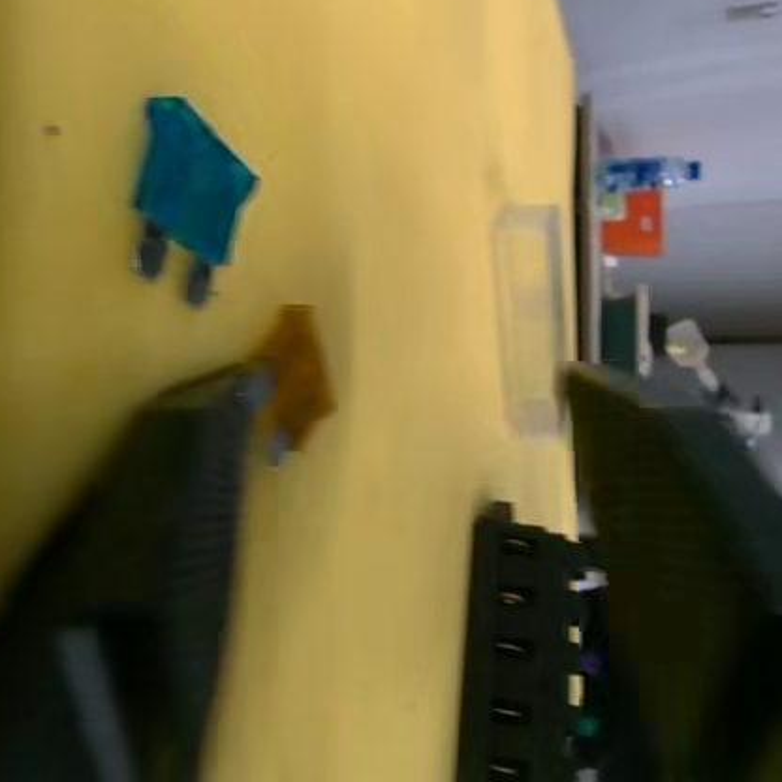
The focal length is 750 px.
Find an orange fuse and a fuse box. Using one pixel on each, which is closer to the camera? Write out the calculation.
Orange fuse: pixel (296, 376), depth ≈ 10.8 cm
Fuse box: pixel (525, 649), depth ≈ 22.9 cm
Depths: 10.8 < 22.9
Answer: orange fuse
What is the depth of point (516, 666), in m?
0.223
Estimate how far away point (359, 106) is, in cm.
14.9
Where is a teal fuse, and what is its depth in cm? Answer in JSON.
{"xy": [192, 187], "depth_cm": 9.1}
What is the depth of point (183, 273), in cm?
9.2
